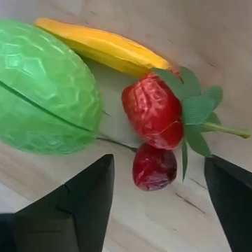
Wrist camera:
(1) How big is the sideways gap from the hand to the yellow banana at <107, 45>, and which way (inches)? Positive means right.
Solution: -1.0
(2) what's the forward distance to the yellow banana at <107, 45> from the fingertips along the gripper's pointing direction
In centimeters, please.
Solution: 0.8
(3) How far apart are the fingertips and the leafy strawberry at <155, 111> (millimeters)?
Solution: 37
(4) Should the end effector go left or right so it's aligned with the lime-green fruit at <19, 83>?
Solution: left
